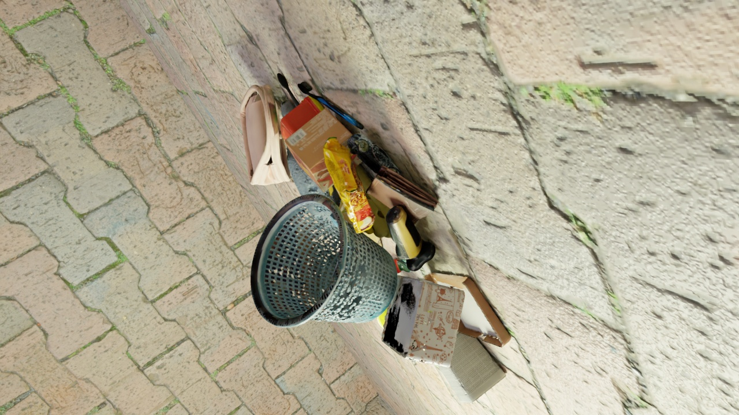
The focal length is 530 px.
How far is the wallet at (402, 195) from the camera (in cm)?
81.7
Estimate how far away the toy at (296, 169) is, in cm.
113.9
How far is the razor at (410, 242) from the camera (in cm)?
85.9
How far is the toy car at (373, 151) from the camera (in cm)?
83.2
